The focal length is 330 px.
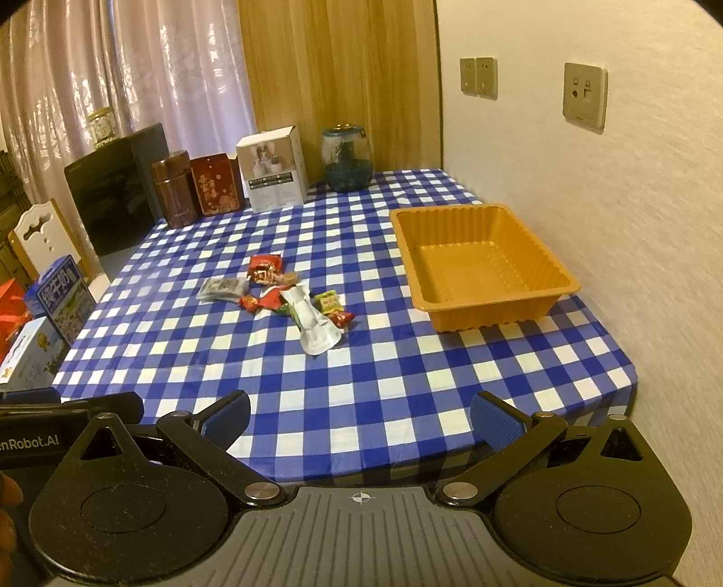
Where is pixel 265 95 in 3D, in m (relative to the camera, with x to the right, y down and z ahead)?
(-0.248, -0.566, 0.725)

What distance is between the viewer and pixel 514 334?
15.63 inches

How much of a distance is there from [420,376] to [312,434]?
0.134 metres

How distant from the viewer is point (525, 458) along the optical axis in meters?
0.066

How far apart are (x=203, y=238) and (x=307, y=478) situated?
0.634 metres

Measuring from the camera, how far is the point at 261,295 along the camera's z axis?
529 millimetres

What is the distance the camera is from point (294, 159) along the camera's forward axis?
0.725 meters

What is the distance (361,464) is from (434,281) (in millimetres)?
303

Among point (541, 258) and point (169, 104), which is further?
point (169, 104)

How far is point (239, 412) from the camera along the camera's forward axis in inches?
4.39

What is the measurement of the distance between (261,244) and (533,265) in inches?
20.13

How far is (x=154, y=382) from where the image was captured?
1.289 ft

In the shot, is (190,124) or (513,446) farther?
(190,124)

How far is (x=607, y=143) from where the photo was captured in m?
0.302

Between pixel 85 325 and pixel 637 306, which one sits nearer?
pixel 637 306

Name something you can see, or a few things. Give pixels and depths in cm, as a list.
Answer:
- red pack (265, 275): 53.8 cm
- grey pack (223, 289): 51.8 cm
- small green packet (329, 302): 47.1 cm
- blue checked tablecloth (384, 389): 36.0 cm
- empty orange tray (561, 271): 38.4 cm

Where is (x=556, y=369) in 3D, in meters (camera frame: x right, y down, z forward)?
(0.230, 0.067, 0.346)

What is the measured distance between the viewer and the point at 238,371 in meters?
0.402
